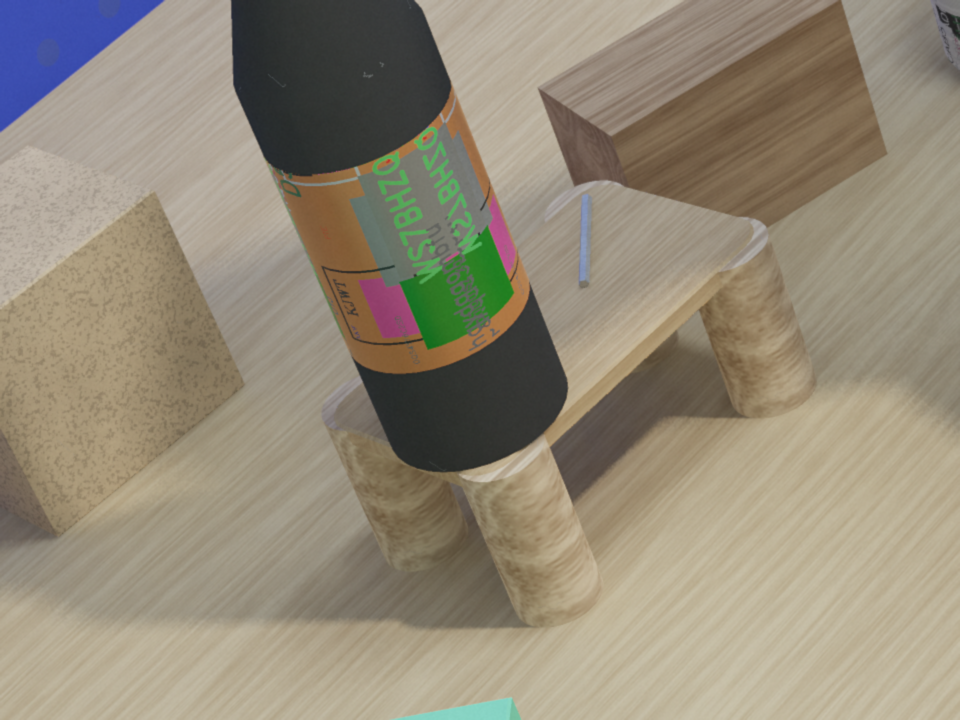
Q: What distance is the surface at 916,98 from the camera at?
A: 116.1 centimeters
Q: What distance is the block near 722,107 from the camera at?
A: 109.4 centimeters
Q: What distance is the surface at 685,16 from the camera at?
A: 112.6 centimeters
Q: What distance is the surface at 594,673 from the camera at?
A: 96.1 centimeters
